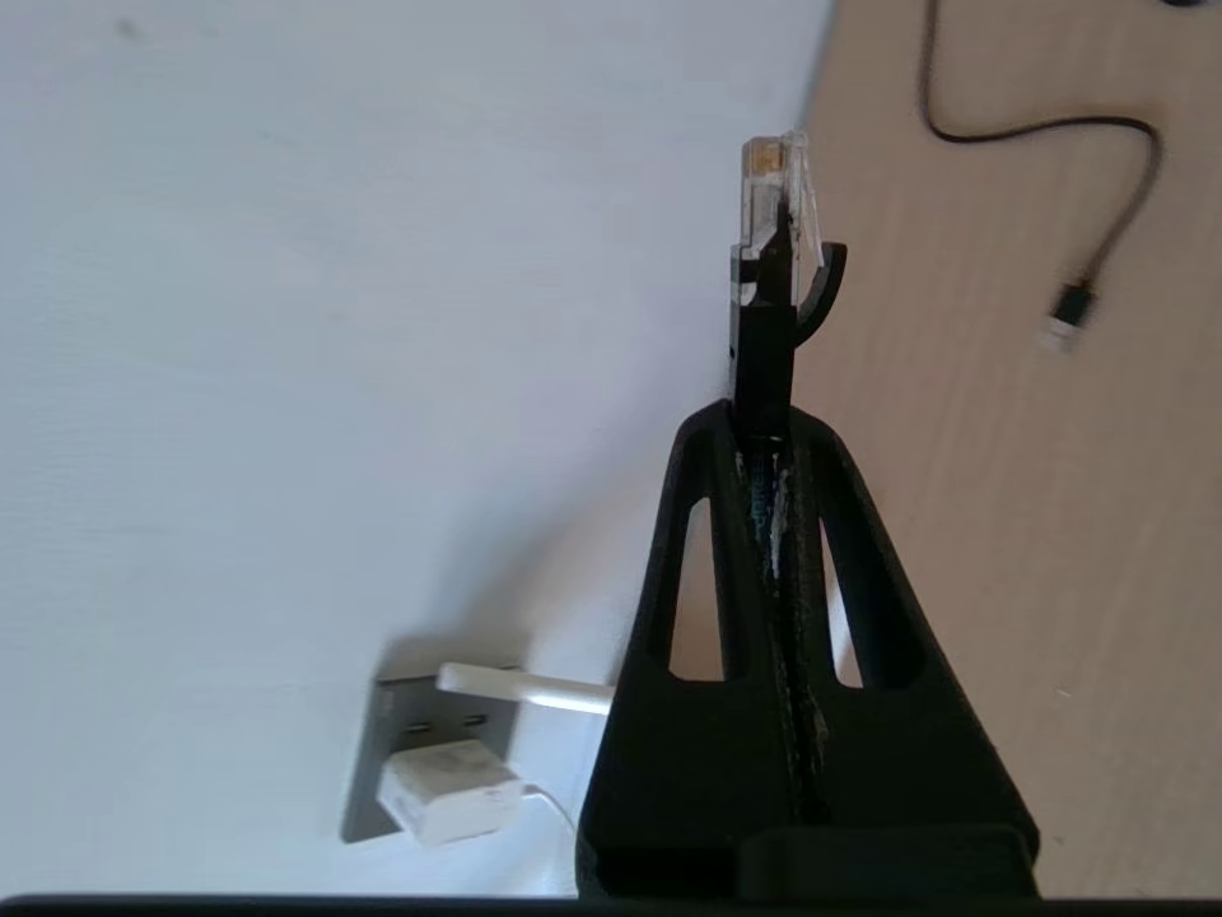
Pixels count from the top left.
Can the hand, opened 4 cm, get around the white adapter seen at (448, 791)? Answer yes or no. No.
